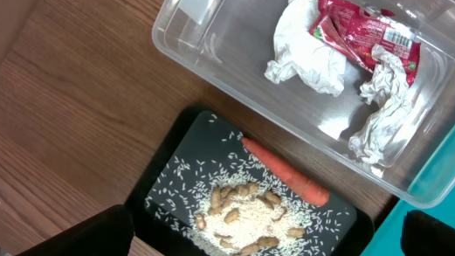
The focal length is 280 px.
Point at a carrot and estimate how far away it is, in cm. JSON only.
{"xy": [285, 172], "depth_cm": 34.6}
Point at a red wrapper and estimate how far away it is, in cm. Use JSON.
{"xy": [363, 30], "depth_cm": 31.1}
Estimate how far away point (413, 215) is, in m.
0.090
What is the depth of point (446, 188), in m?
0.254
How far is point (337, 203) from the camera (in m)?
0.368
